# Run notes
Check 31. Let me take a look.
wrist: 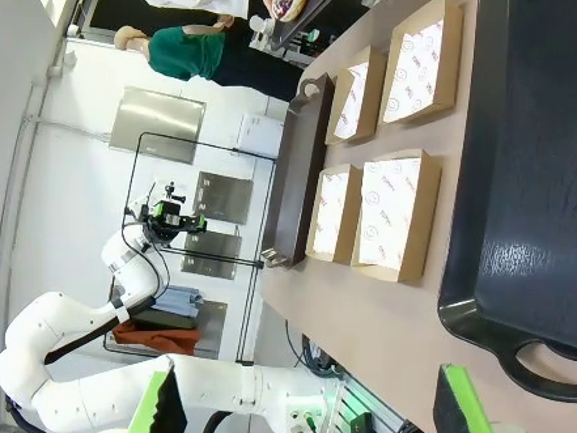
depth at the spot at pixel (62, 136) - 3860 millimetres
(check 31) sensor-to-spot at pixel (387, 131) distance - 632 millimetres
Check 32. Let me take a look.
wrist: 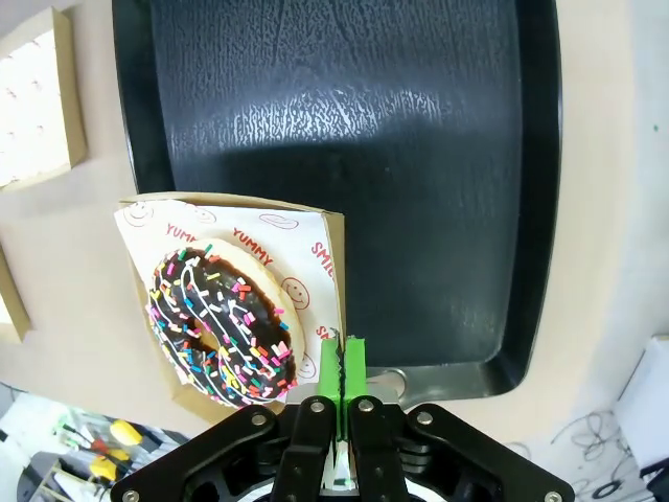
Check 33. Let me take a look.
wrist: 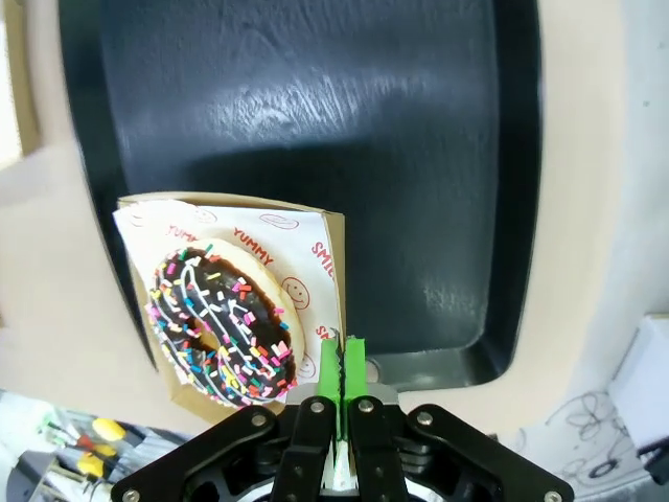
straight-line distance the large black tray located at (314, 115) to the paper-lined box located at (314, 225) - 103 millimetres
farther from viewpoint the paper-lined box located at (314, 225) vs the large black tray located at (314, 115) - the large black tray
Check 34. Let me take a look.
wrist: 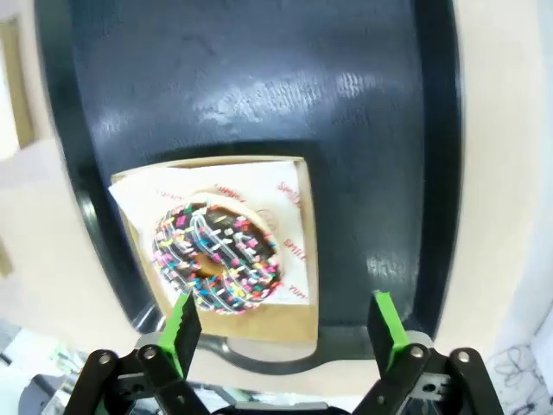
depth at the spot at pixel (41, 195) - 268 millimetres
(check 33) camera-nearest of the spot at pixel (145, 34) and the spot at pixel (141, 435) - the spot at pixel (145, 34)
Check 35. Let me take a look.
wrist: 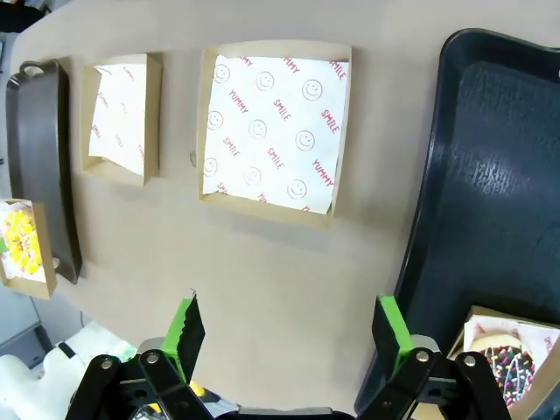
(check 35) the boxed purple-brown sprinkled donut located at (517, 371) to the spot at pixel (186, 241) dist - 366 millimetres
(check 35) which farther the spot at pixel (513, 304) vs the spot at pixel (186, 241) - the spot at pixel (186, 241)
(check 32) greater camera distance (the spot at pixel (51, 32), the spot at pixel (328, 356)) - the spot at pixel (51, 32)
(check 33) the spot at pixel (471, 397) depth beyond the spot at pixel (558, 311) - 45 millimetres
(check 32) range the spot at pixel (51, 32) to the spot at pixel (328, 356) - 318 millimetres
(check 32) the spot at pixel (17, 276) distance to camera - 337 millimetres
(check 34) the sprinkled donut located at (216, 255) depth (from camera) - 197 millimetres
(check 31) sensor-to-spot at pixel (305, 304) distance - 823 millimetres
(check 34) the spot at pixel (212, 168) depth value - 183 millimetres
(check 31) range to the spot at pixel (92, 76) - 3928 millimetres
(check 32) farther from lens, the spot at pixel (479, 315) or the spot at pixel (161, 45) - the spot at pixel (479, 315)
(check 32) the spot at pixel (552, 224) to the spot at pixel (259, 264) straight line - 188 millimetres
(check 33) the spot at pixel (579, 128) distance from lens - 201 millimetres
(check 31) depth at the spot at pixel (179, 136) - 4114 millimetres
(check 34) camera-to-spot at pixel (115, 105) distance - 205 millimetres
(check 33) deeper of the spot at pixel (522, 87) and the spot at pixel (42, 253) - the spot at pixel (42, 253)
